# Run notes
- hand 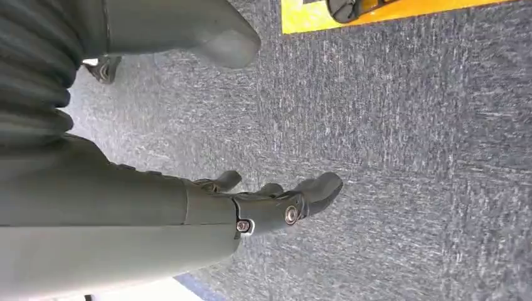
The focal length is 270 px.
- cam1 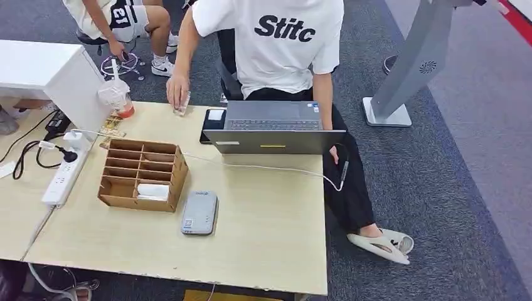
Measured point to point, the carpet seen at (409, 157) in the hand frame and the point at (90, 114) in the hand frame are 174.5 cm apart.
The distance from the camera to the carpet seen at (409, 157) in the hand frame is 57.7 cm.
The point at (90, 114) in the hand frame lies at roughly 163.1 cm from the camera.
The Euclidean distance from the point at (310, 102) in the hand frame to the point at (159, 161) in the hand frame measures 83.1 cm.
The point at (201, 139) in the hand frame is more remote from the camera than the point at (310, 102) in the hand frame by 31.9 cm.
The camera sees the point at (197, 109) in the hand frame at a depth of 98.7 cm.
